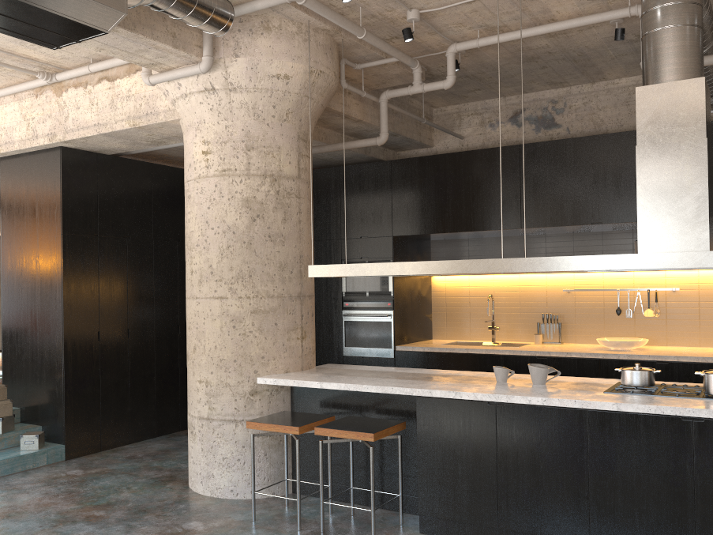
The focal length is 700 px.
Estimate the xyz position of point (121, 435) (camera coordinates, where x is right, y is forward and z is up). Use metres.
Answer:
(-2.45, 7.20, -1.74)

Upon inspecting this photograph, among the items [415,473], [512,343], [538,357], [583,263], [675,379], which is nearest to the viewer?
[583,263]

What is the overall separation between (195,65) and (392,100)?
10.2 ft

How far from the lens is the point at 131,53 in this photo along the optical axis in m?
5.00

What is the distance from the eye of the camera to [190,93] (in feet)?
17.9

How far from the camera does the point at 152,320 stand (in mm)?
7620

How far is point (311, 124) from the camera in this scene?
5.85 metres

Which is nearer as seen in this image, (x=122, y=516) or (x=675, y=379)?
(x=122, y=516)

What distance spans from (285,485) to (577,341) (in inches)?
158

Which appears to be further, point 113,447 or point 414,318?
point 414,318

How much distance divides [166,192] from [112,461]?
2976 mm

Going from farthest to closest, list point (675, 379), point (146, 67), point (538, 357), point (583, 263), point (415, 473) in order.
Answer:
point (538, 357), point (675, 379), point (146, 67), point (415, 473), point (583, 263)

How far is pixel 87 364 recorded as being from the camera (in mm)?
6868

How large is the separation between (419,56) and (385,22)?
0.87m

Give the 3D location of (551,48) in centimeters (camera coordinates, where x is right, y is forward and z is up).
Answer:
(181, 656, 203)

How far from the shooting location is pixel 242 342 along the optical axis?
17.7 feet

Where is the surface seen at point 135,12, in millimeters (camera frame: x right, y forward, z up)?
(-1461, 4623, 1685)

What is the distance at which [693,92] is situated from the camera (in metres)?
4.05

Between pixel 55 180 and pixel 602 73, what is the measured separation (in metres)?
5.62

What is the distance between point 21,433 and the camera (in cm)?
661

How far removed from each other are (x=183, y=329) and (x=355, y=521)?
3.92 m

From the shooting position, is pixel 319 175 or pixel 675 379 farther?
pixel 319 175

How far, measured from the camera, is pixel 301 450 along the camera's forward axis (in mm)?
5458
